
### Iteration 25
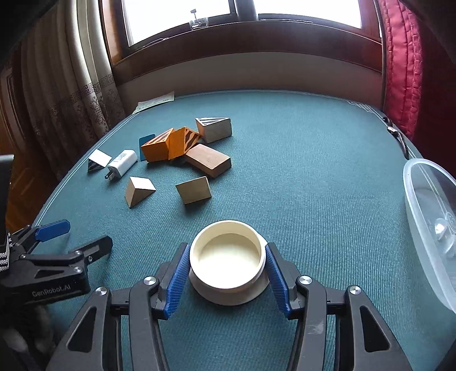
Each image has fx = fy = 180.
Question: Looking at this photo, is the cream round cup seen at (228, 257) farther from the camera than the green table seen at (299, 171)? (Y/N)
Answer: N

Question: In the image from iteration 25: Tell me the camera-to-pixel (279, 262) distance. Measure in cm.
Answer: 9 centimeters

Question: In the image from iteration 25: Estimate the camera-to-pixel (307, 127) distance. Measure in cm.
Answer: 26 centimeters


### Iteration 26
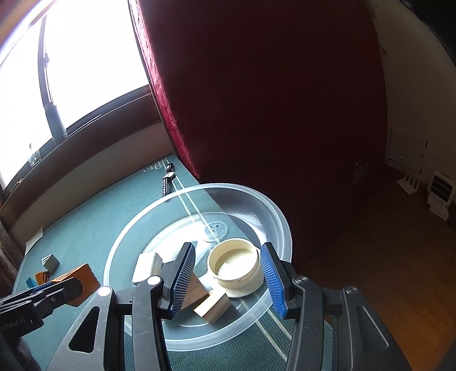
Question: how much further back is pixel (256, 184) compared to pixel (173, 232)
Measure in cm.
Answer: 23 centimeters

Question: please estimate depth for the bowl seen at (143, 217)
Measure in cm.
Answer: 25 centimeters

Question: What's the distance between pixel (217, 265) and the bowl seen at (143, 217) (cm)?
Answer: 15 centimeters

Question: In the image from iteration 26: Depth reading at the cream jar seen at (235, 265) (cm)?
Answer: 17 centimeters

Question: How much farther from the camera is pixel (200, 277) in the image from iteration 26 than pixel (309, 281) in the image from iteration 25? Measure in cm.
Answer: 11 centimeters

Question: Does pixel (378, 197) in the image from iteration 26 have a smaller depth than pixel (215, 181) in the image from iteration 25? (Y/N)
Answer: N

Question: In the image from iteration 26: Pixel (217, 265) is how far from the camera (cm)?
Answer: 17 centimeters

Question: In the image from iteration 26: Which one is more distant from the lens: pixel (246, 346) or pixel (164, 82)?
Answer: Pixel (164, 82)

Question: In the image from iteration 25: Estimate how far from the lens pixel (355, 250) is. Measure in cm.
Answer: 12 centimeters

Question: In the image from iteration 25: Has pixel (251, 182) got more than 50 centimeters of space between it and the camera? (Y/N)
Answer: N

